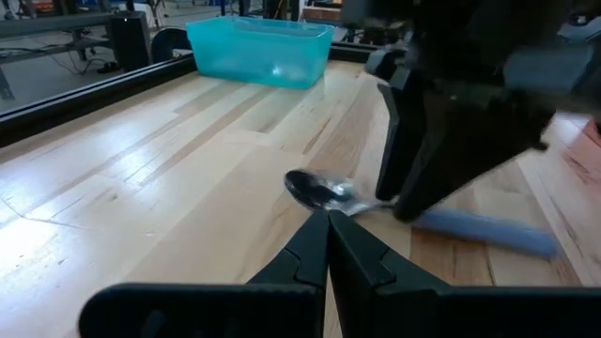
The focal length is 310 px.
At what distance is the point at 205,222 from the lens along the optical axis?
0.606 ft

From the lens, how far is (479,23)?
0.126 m

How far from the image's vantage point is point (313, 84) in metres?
0.421

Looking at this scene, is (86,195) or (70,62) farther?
(70,62)

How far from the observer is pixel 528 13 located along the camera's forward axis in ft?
0.357

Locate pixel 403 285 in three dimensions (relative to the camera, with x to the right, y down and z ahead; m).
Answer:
(0.019, 0.022, 0.058)

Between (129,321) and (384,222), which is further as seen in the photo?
(384,222)

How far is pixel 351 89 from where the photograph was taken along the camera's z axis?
0.420 m

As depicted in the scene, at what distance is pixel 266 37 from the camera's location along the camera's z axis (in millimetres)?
383

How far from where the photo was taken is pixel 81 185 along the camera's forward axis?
208mm

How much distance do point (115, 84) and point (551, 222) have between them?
0.416 metres

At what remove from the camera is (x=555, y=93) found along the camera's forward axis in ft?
0.294

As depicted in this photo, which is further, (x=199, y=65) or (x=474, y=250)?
(x=199, y=65)

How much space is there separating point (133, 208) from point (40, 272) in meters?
0.055

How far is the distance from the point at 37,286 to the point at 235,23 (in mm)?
452

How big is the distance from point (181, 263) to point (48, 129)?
22.3cm

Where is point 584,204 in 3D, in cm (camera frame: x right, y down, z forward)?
(20.7, 2.4, 22.1)
